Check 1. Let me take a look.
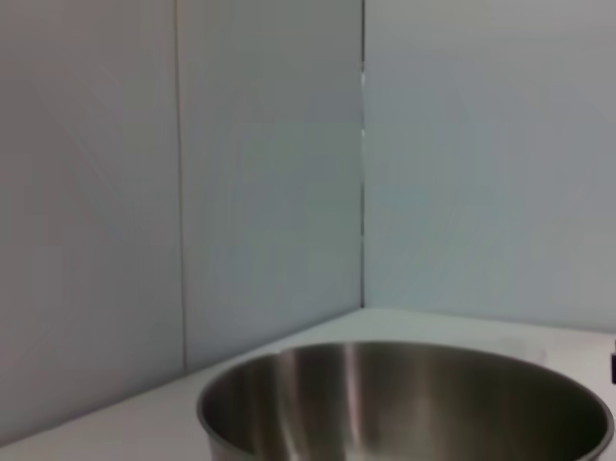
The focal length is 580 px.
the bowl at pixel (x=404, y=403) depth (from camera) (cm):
40.4
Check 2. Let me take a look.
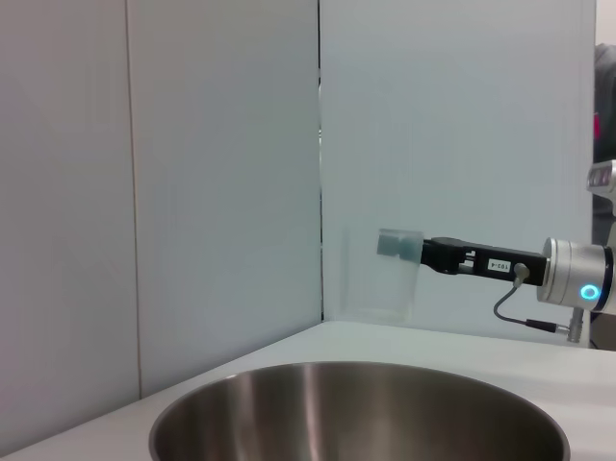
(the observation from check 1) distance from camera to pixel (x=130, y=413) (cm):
55.0
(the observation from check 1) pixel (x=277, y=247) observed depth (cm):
78.1
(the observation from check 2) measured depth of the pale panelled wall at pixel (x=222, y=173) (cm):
74.4
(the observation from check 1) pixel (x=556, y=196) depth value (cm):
80.7
